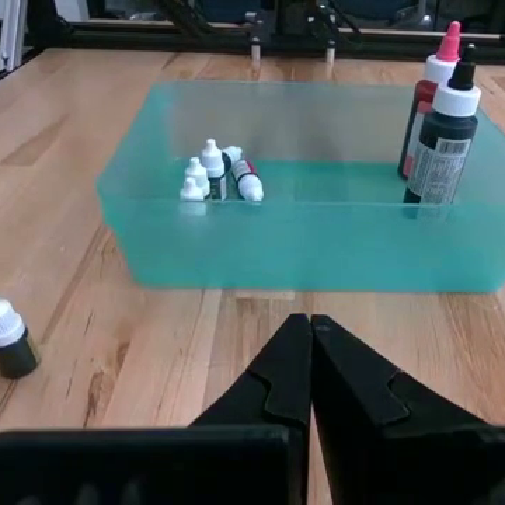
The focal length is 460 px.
> how much sideways and how much vertical for the gripper to target the bottle at (450, 121)
Answer in millimetres. Answer in a sentence.
The gripper is lined up with the bottle at (450, 121) once it moves 106 mm right and 33 mm up.
> left or right of the gripper, the translucent green tray at (333, 236)? Answer in a sentence.
To reach the translucent green tray at (333, 236), the hand has to go right.
